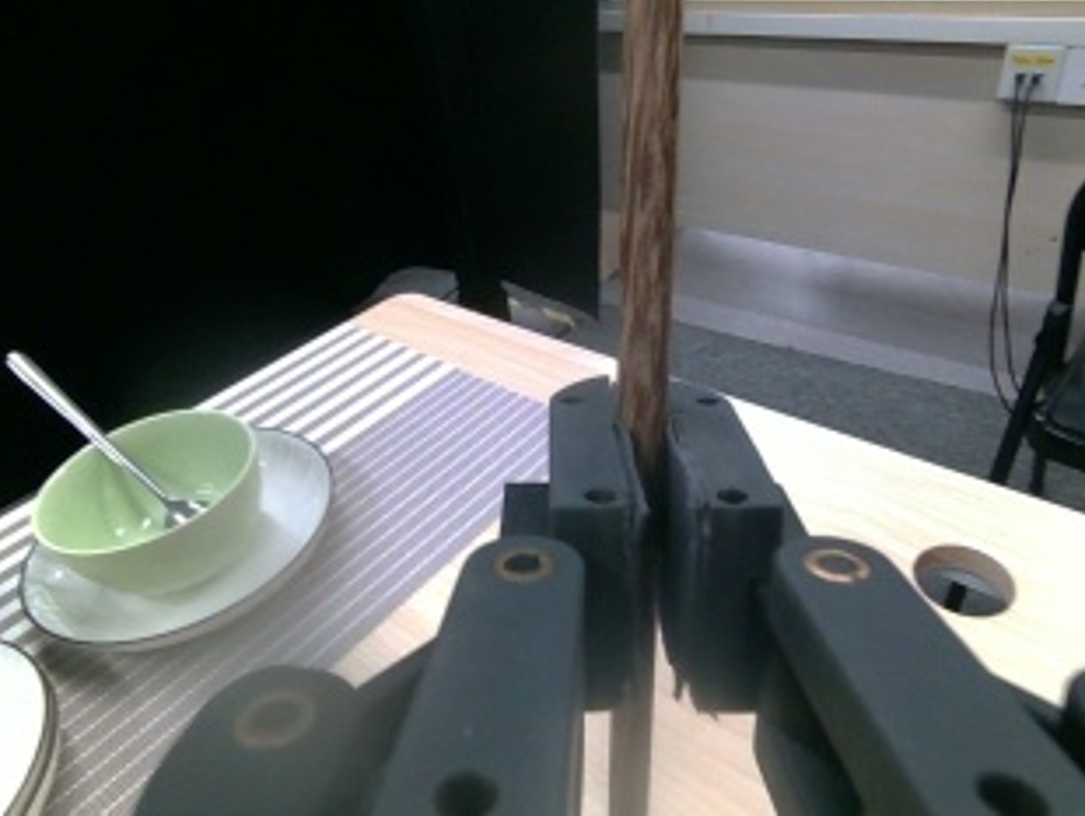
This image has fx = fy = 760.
If the green bowl at column 99, row 527 were dragged vertically to the bottom of the photo, would the bottom-left quarter contain it?
yes
If you covered the left half of this photo with your hand, would most of the green bowl at column 99, row 527 still be visible?
no
Trimming one side off the image so that the part of the small white plate at column 99, row 614 is cut out, which side goes, the left or right?
left
